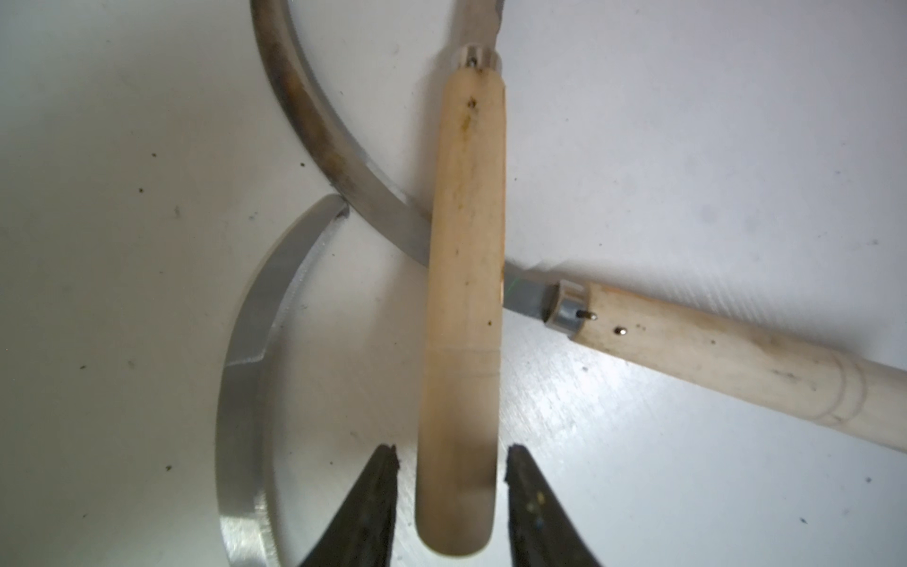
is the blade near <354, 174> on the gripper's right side no
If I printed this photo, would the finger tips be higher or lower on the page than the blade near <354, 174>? lower
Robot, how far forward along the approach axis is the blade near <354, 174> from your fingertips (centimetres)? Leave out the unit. 5.4
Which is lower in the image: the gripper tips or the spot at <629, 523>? the spot at <629, 523>
